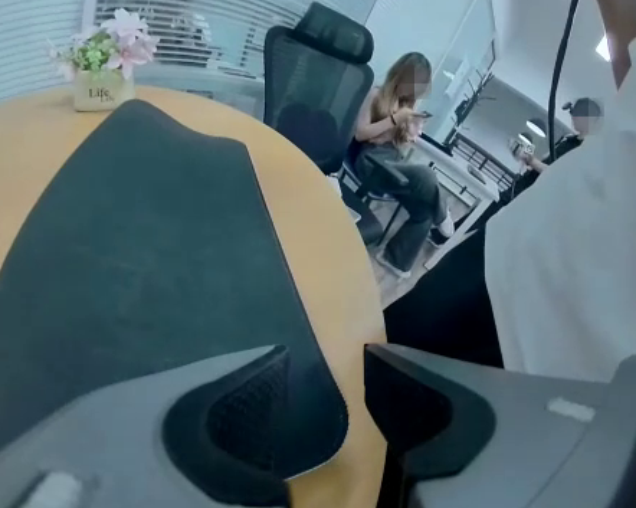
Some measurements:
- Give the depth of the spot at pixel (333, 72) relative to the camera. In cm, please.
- 75.2cm
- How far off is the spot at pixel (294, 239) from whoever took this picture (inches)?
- 8.8in
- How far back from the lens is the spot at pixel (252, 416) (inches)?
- 2.9in
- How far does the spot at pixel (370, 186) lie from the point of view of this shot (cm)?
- 107.9cm
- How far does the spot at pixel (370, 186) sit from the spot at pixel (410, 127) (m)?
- 0.444m
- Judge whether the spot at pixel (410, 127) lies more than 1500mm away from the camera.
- Nope
